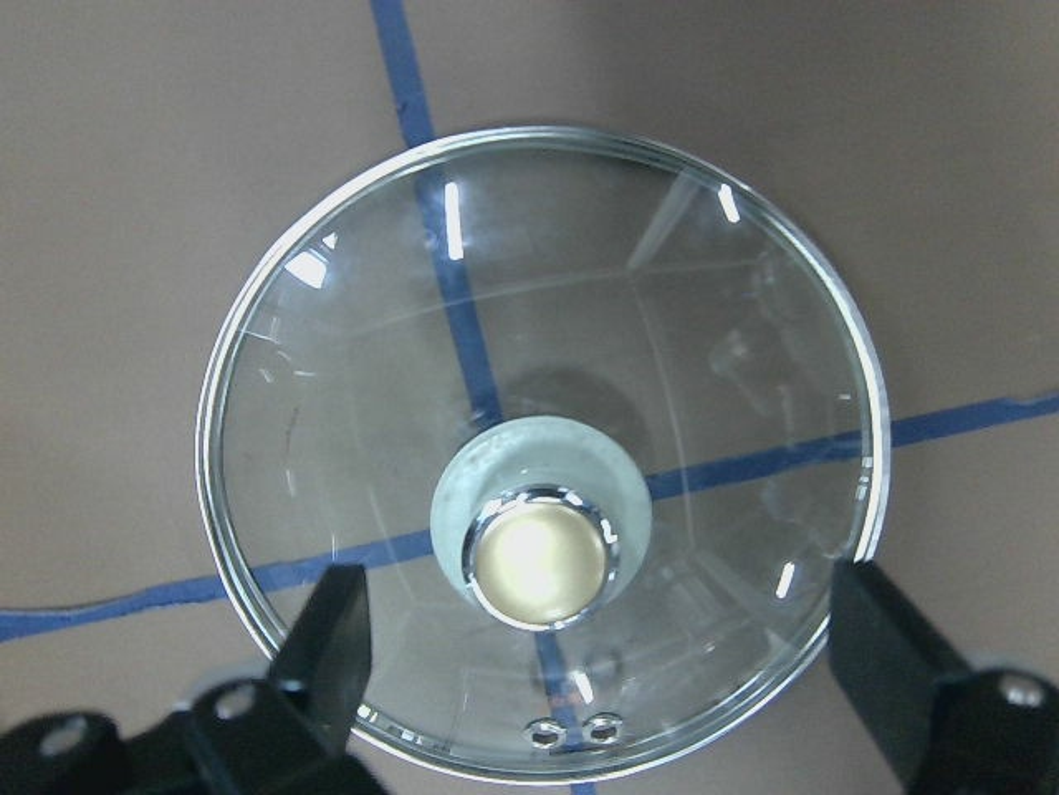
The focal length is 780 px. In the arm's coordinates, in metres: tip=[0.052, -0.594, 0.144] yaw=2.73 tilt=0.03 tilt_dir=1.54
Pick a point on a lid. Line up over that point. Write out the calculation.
Lid: pixel (541, 376)
Going straight down, the gripper lands at: (586, 484)
Error right in the picture ≈ -0.012 m
Error up in the picture ≈ 0.019 m
Picture right, in the arm's axes = (cos(yaw), sin(yaw)) = (cos(2.73), sin(2.73)) = (-0.916, 0.400)
Picture up, in the arm's axes = (-sin(yaw), cos(yaw)) = (-0.400, -0.916)
Move = error right × picture right + error up × picture up = -0.012 × (-0.916, 0.400) + 0.019 × (-0.400, -0.916) = (0.003, -0.022) m
New position = tip + move = (0.052, -0.594) + (0.003, -0.022) = (0.055, -0.616) m
Length of the move = √(0.003² + (-0.022)²) = 0.022 m
Lined up before moving (within 0.02 m)? 0.022 ≥ 0.02, so no
